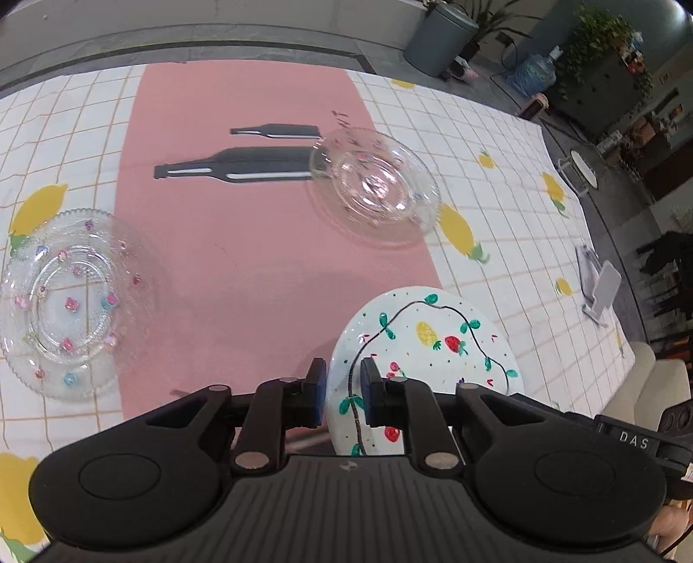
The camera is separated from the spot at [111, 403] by 163 mm.
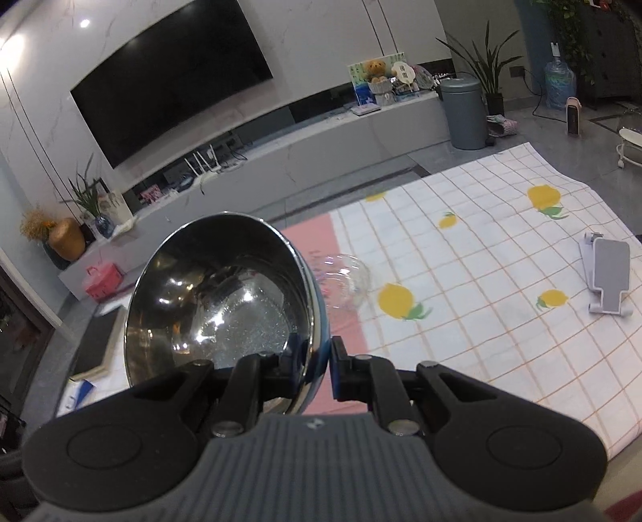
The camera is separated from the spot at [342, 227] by 561 mm.
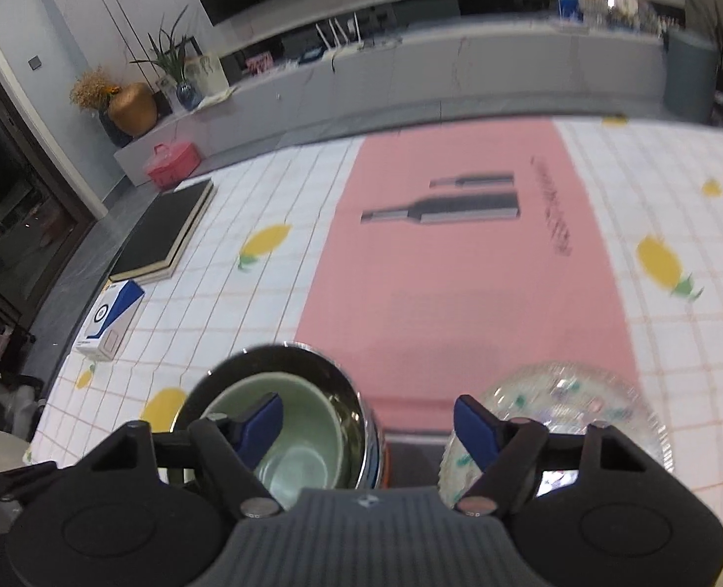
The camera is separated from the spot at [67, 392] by 399 mm.
